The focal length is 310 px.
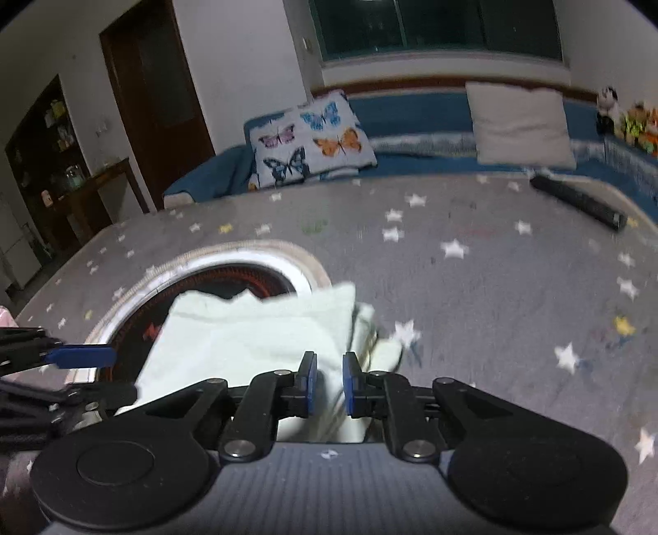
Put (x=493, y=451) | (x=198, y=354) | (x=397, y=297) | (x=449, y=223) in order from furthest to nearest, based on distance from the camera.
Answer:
1. (x=449, y=223)
2. (x=397, y=297)
3. (x=198, y=354)
4. (x=493, y=451)

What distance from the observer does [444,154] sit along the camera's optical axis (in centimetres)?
151.1

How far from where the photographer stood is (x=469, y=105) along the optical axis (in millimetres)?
1322

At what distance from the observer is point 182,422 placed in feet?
0.199

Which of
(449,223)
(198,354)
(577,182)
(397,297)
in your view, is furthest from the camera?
(577,182)

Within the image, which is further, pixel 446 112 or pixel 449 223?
pixel 446 112

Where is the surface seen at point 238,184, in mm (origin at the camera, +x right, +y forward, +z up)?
(-538, 1682, 594)

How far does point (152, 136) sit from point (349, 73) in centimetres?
179.3

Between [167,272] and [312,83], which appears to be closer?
[167,272]

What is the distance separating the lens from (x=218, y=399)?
7.7 cm

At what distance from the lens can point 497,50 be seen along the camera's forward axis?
160.8 cm

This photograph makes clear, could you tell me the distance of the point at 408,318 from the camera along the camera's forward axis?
22.9cm

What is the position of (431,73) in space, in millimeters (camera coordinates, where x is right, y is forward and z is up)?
(759, 1793, 1575)

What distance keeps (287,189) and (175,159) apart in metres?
2.310

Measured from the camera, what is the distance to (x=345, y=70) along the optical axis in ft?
6.392

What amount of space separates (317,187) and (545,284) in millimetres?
378

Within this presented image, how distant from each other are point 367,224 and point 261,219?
165mm

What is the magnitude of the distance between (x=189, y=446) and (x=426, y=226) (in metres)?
0.326

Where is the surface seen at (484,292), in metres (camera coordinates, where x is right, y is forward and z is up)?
(0.129, 0.232, -0.007)

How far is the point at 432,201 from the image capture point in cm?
37.5

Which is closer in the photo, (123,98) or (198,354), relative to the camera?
(198,354)

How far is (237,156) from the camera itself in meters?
1.710

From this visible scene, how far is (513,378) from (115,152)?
3223 millimetres
